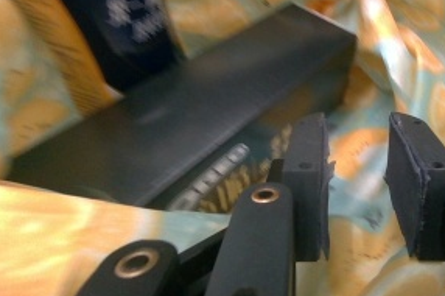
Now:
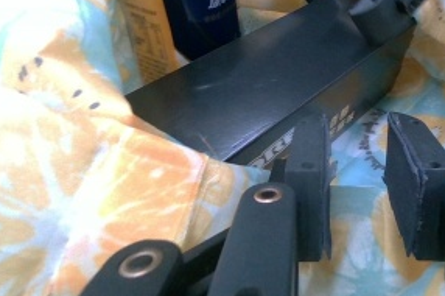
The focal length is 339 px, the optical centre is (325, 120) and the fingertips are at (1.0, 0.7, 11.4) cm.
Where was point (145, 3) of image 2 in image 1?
[65, 41]
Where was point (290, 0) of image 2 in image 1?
[232, 24]
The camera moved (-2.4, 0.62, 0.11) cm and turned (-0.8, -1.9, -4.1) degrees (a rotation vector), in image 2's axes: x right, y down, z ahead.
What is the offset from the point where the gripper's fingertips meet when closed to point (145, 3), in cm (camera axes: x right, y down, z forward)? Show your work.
In image 1: (65, 41)
Lens distortion: small
Without the rotation = (65, 41) rotated by (0.8, 1.9, 4.1) degrees = (88, 20)
Disparity in x = 88 - 145 = -57 px
Pixels from centre = 88 - 325 = -237 px
Depth = (focal length · move right - pixels from centre · move ahead) / disparity = (339 · (-2.4) - (-237) · 0.11) / (-57) = (-813.6 - (-26.07)) / (-57) = -787.53 / (-57) = 13.8 cm
Right of the camera = (x - centre x) · depth / focal length = (145 - 325) · 13.8 / 339 = -7.3 cm
Down from the camera = (y - centre y) · depth / focal length = (3 - 120) · 13.8 / 339 = -4.8 cm
From the fingertips = (right, down, depth) - fingertips = (-7.3, -4.8, 13.8) - (1.0, 0.7, 11.4) = (-8.3, -5.5, 2.4) cm
Would the fingertips close on that exact spot? no
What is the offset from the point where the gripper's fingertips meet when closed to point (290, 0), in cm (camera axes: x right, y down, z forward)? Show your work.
In image 1: (232, 24)
Lens distortion: small
Without the rotation = (232, 24) rotated by (0.8, 1.9, 4.1) degrees = (251, 14)
Disparity in x = 251 - 290 = -39 px
Pixels from centre = 251 - 325 = -74 px
Depth = (focal length · move right - pixels from centre · move ahead) / disparity = (339 · (-2.4) - (-74) · 0.11) / (-39) = (-813.6 - (-8.14)) / (-39) = -805.46 / (-39) = 20.7 cm
Right of the camera = (x - centre x) · depth / focal length = (290 - 325) · 20.7 / 339 = -2.1 cm
Down from the camera = (y - centre y) · depth / focal length = (0 - 120) · 20.7 / 339 = -7.3 cm
From the fingertips = (right, down, depth) - fingertips = (-2.1, -7.3, 20.7) - (1.0, 0.7, 11.4) = (-3.1, -8.0, 9.3) cm
Would the fingertips close on that exact spot? no
